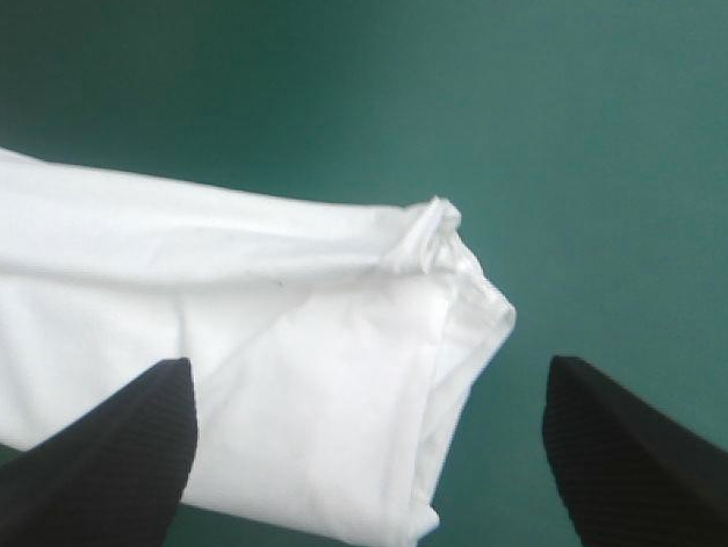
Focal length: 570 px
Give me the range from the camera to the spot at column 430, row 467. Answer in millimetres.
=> Somewhere near 301 mm.
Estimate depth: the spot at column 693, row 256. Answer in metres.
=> It's 0.295 m away.
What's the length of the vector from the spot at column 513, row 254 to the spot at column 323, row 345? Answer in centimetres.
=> Close to 11.3 cm.
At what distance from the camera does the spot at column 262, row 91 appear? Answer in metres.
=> It's about 0.335 m away.
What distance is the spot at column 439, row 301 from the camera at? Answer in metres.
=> Close to 0.308 m.
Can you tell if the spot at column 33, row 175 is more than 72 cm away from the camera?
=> no
